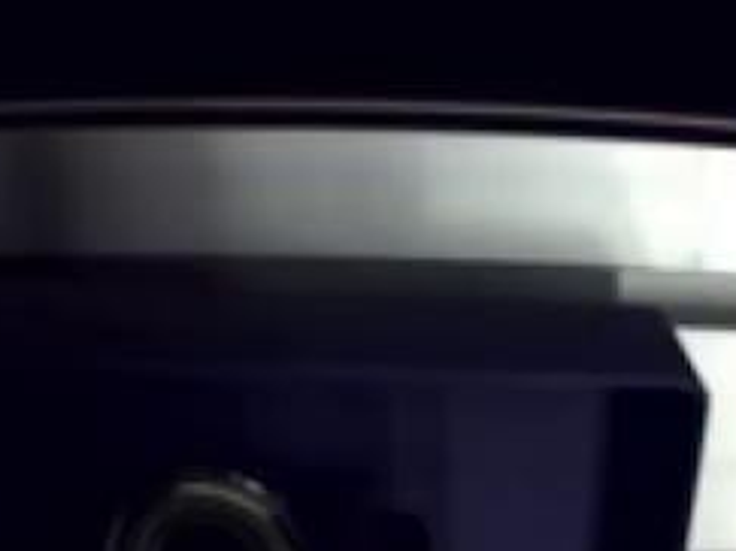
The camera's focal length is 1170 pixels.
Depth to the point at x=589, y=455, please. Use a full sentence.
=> The point at x=589, y=455 appears at a camera distance of 0.173m.
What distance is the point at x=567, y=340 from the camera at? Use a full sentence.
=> The point at x=567, y=340 appears at a camera distance of 0.157m.
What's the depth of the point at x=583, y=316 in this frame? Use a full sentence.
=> The point at x=583, y=316 sits 0.165m from the camera.
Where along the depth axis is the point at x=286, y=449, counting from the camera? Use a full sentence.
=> The point at x=286, y=449 lies at roughly 0.176m from the camera.
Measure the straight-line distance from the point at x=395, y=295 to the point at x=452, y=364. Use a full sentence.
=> The real-world distance between the point at x=395, y=295 and the point at x=452, y=364 is approximately 0.026m.
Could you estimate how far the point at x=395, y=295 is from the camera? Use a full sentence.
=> From where the picture was taken, the point at x=395, y=295 is about 0.173m away.
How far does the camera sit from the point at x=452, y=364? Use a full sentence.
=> Relative to the camera, the point at x=452, y=364 sits at a depth of 0.149m.
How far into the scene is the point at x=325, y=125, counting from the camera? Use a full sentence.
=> The distance between the camera and the point at x=325, y=125 comes out to 0.167m.
